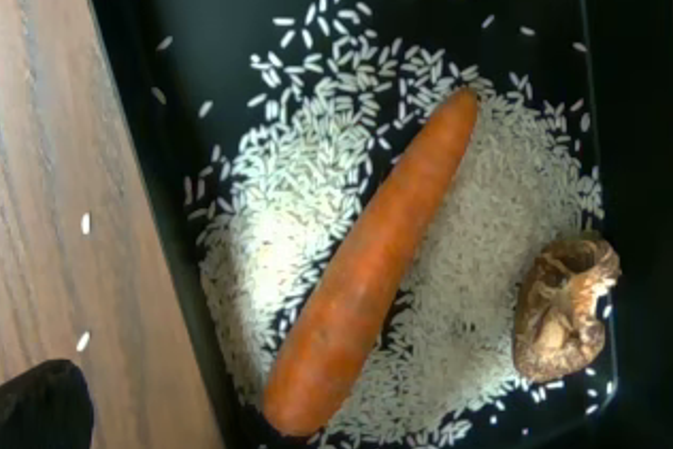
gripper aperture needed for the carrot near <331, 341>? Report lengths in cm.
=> My estimate is 2.3 cm.
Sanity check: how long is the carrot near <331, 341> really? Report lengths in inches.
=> Best guess, 5.2 in.
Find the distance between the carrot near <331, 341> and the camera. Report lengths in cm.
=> Roughly 23.4 cm.
